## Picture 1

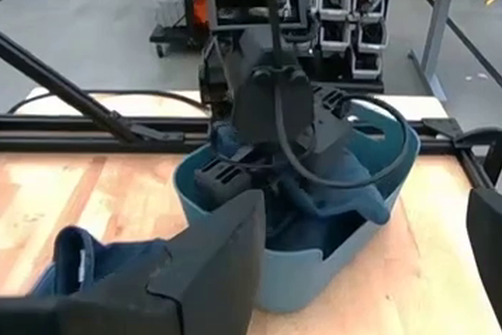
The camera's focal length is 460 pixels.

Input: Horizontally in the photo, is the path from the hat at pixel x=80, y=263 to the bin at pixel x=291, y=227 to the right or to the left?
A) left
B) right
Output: B) right
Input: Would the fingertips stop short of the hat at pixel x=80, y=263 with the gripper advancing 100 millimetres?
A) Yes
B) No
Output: A) Yes
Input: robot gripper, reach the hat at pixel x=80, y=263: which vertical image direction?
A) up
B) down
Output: B) down
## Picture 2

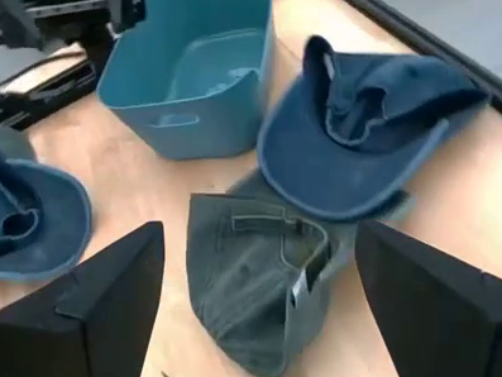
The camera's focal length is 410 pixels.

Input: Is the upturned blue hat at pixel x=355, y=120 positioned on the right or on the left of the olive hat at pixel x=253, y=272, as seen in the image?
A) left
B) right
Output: B) right
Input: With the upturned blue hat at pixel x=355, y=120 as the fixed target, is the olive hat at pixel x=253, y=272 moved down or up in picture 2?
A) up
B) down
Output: A) up
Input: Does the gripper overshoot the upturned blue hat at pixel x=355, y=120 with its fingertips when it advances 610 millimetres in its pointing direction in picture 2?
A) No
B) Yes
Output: B) Yes
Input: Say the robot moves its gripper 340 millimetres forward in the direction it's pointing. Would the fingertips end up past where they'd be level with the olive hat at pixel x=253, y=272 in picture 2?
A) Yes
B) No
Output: A) Yes
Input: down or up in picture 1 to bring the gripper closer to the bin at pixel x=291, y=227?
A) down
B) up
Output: A) down
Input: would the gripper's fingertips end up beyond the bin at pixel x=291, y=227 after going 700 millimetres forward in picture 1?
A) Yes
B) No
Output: A) Yes
